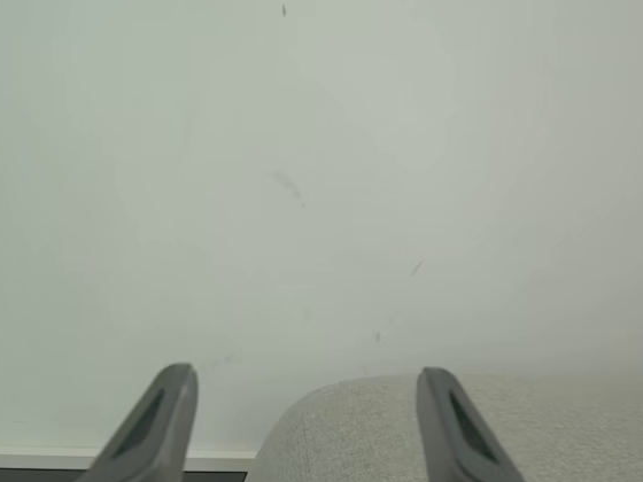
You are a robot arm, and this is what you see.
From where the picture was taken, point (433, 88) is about 24.0 inches away.
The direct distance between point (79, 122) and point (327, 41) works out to 10.0 inches.
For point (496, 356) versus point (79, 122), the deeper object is point (496, 356).
